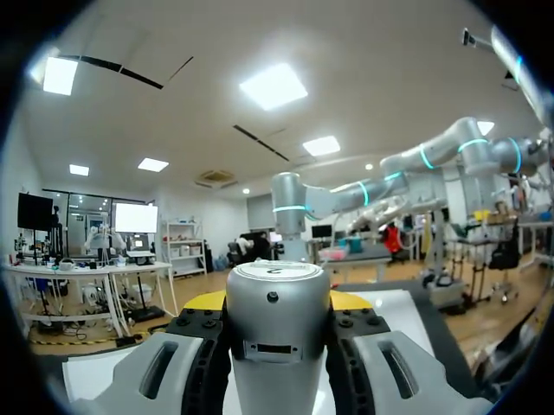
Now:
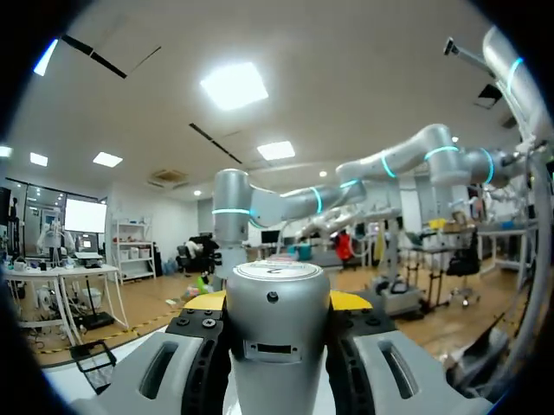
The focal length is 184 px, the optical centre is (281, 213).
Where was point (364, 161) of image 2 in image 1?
[405, 154]
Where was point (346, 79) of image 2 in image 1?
[379, 70]
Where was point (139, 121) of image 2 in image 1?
[183, 127]
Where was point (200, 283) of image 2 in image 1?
hidden
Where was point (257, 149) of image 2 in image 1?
[303, 145]
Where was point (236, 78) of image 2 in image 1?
[274, 79]
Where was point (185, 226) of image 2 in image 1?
[235, 223]
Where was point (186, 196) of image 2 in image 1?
[235, 195]
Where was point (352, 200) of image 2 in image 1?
[396, 192]
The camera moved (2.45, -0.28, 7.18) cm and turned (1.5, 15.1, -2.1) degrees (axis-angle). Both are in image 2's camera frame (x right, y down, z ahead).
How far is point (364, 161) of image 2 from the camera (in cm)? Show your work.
In image 1: (405, 154)
Lens distortion: too large to triangulate
Estimated depth ≈ 61.1 cm
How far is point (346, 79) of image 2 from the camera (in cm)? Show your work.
In image 1: (379, 70)
Lens distortion: too large to triangulate
Estimated depth ≈ 157.7 cm
